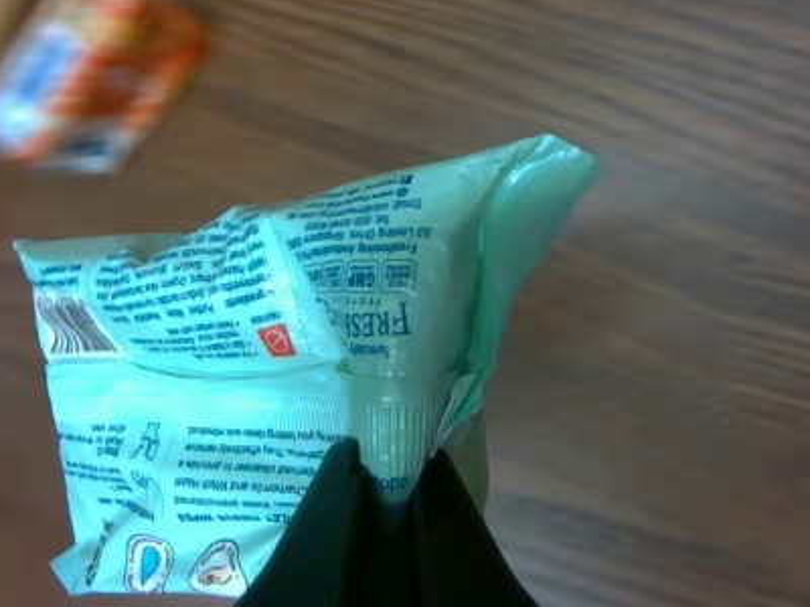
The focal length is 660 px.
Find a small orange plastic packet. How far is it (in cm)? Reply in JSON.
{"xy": [102, 63], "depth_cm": 22.3}
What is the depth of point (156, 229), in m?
0.27
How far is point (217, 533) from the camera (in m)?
0.11
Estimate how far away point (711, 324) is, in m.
0.21
